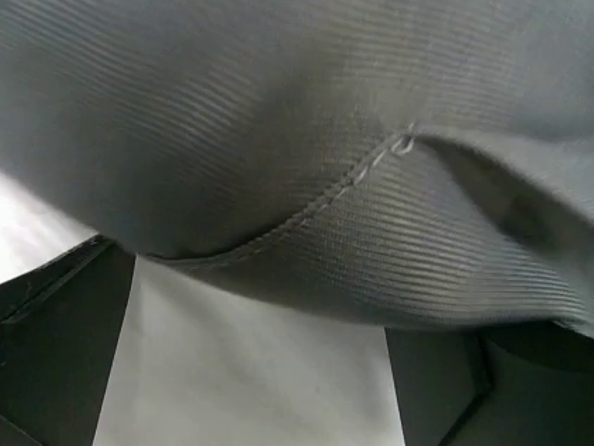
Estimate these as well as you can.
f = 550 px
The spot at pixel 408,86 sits 8cm from the camera.
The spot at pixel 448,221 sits 8cm from the camera.
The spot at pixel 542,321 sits 9cm from the camera.
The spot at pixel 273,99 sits 8cm from the camera.
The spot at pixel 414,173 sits 8cm from the camera.
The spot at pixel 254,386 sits 17cm from the camera.
